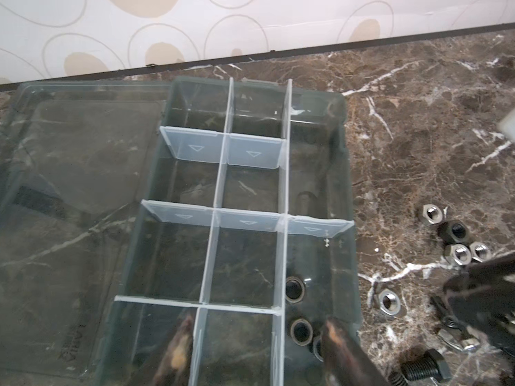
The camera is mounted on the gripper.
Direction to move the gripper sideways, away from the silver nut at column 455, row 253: left.
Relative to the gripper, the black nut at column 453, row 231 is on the right.
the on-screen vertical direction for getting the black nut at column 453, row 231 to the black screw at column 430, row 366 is down
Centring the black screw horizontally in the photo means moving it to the left.
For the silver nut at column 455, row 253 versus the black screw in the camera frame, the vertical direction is up.
